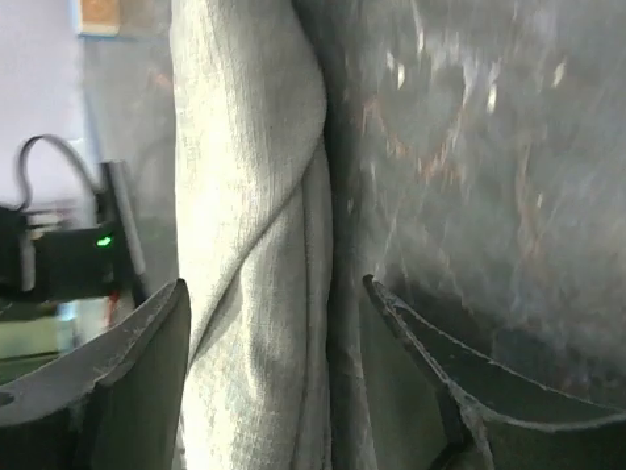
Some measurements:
Range to the spot at pixel (459, 246)? Around 5.0 inches.
How far into the scene is the spot at pixel (58, 215), counting from the camera? Roughly 31.5 inches from the viewpoint.
Is the spot at pixel (211, 333) less than 4.3 inches out from the lens? Reply YES or NO. NO
Checking: how far is the spot at pixel (339, 416) from my camera right now? The spot at pixel (339, 416) sits about 7.0 inches away.
